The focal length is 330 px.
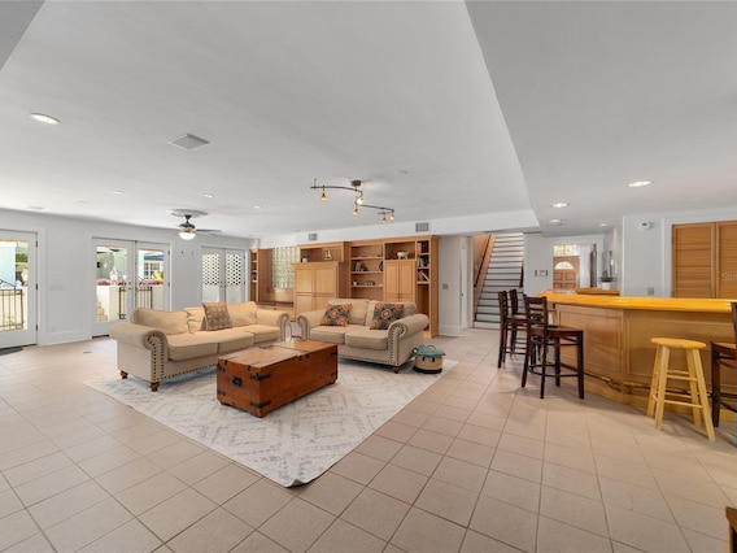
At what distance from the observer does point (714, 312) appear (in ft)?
10.8

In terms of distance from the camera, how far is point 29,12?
4.02 feet

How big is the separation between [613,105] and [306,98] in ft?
6.16

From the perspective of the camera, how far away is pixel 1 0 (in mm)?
1166

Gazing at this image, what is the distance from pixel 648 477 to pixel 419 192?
3784mm

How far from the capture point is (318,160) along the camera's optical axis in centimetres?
340

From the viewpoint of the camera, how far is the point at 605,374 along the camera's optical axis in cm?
387

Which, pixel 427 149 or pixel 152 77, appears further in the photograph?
pixel 427 149

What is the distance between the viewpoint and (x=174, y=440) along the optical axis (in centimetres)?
263

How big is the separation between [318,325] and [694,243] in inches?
234

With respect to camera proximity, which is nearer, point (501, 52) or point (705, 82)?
point (501, 52)

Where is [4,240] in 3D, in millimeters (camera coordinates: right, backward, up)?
(-6736, -5834, 660)

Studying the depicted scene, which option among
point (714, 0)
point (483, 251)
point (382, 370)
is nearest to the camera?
point (714, 0)

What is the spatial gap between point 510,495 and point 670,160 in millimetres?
3052

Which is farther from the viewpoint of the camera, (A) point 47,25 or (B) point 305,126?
(B) point 305,126

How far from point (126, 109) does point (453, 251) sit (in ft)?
21.3

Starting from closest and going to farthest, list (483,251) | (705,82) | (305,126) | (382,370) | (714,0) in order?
1. (714,0)
2. (705,82)
3. (305,126)
4. (382,370)
5. (483,251)

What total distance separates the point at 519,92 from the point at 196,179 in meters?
3.65

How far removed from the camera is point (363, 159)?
3.39 m

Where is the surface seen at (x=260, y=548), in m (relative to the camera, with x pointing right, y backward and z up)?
(-0.54, -1.62, -1.34)

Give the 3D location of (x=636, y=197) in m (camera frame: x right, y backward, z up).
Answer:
(3.37, -4.38, 0.99)

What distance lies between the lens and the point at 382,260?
315 inches

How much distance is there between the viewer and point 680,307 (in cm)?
339
